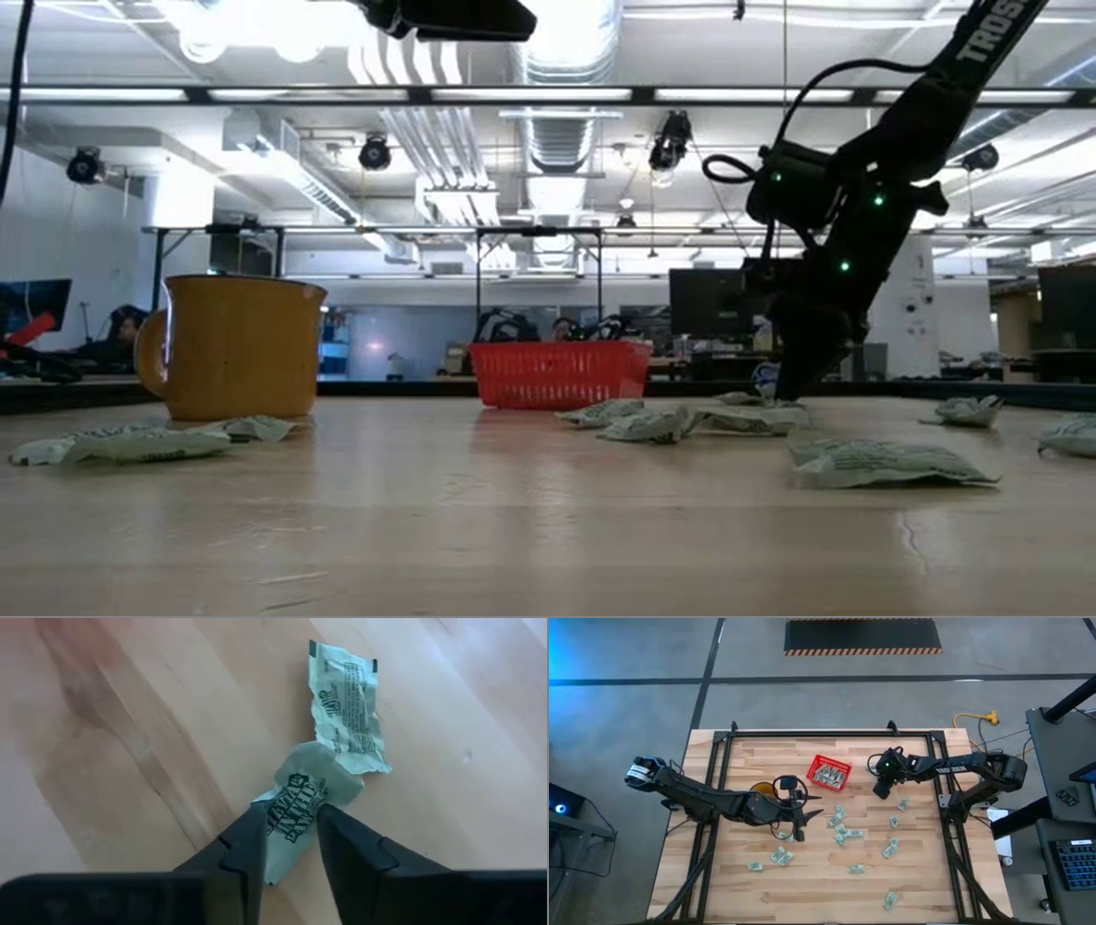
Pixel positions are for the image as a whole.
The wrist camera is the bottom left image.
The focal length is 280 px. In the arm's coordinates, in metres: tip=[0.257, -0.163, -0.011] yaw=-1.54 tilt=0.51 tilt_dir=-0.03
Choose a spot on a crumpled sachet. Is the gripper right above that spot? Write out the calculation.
Crumpled sachet: pixel (294, 810)
Going straight down, the gripper lands at: (298, 816)
Offset right in the image ≈ -0.003 m
Offset up in the image ≈ 0.002 m
Image right, in the arm's axes = (cos(yaw), sin(yaw)) = (cos(-1.54), sin(-1.54)) = (0.031, -1.000)
Image up, in the arm's axes = (-sin(yaw), cos(yaw)) = (1.000, 0.031)
Move = offset right × image right + offset up × image up = -0.003 × (0.031, -1.000) + 0.002 × (1.000, 0.031) = (0.002, 0.003) m
Goal = tip + move = (0.257, -0.163) + (0.002, 0.003) = (0.259, -0.160) m
Distance to move = √(0.002² + 0.003²) = 0.004 m
Lined up (within 0.02 m)? 0.004 < 0.02, so yes
